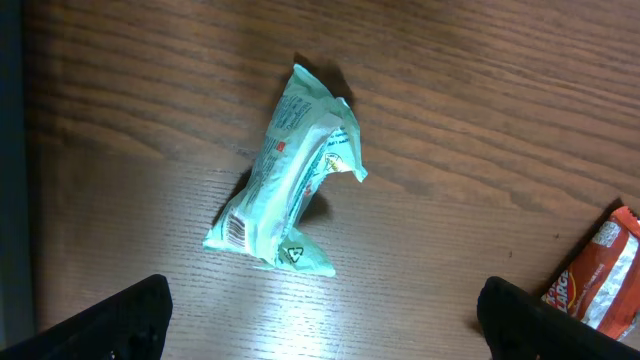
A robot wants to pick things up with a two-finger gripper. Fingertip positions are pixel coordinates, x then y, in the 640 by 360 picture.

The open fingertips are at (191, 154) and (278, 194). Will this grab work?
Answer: No

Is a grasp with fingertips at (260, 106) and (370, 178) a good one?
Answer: Yes

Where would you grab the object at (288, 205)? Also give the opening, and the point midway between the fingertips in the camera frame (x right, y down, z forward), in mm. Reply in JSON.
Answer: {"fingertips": [[236, 156], [318, 198]], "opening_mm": 55, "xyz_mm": [-27, -2, 196]}

